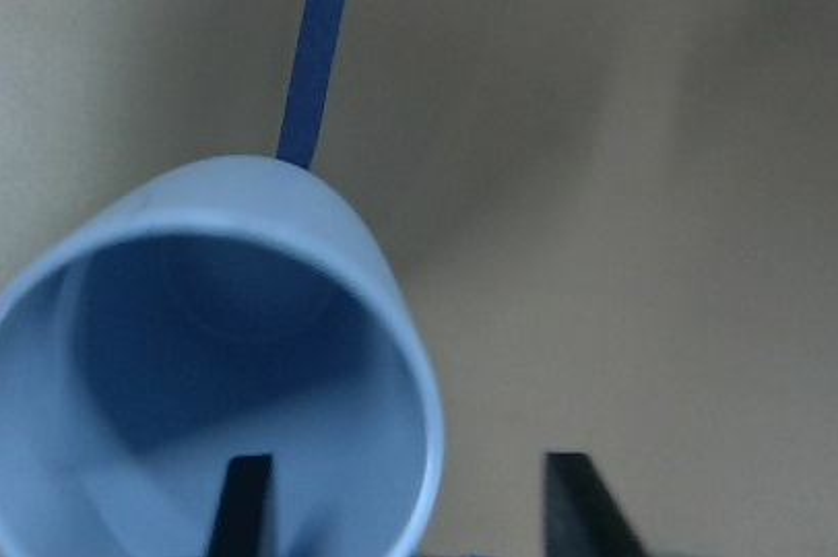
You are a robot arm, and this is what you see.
would 10 cm of forward travel leave the gripper short of the cup at (x=195, y=413)
Reply YES or NO.
NO
What is the lateral distance, with direction, from the gripper tips to the cup at (x=195, y=413) in centimeters? No need to be exact. Digits only. Count left as positive.
+4
